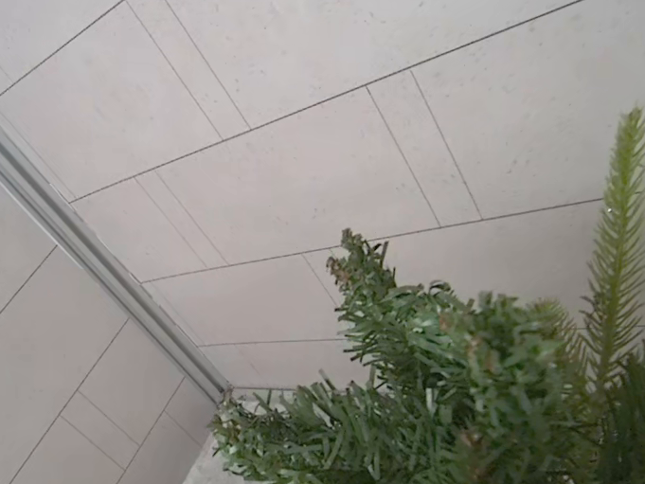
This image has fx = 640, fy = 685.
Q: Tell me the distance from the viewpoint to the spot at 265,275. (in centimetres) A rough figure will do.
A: 70 cm
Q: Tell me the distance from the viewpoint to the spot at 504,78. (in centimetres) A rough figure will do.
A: 44 cm
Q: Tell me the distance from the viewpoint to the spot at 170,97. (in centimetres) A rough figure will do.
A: 58 cm
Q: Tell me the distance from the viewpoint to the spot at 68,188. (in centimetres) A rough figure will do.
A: 75 cm
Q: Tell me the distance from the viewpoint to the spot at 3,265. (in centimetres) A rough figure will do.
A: 74 cm
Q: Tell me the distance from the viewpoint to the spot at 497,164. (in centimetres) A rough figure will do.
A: 48 cm
